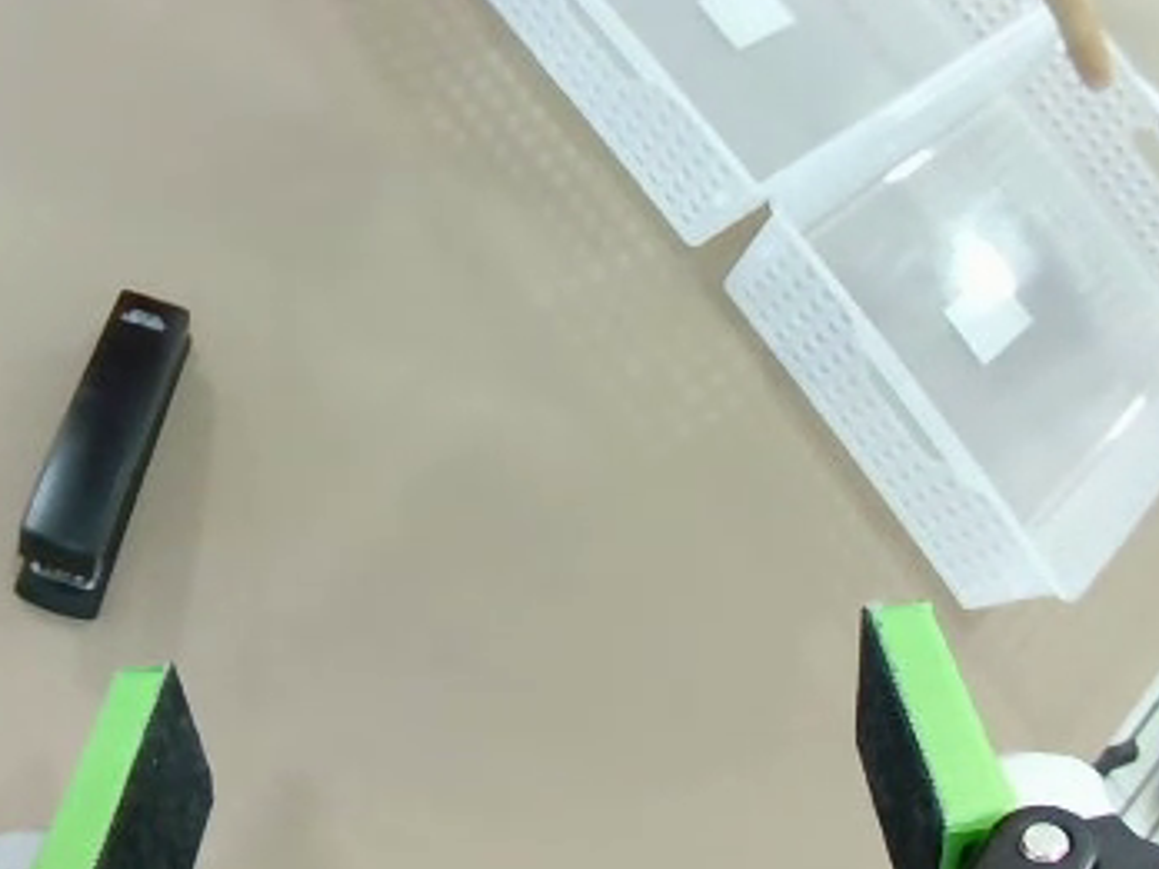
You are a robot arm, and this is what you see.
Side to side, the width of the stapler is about 34 millimeters.
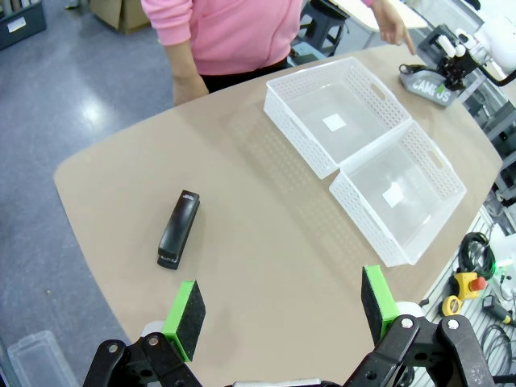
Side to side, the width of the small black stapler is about 36 millimeters.
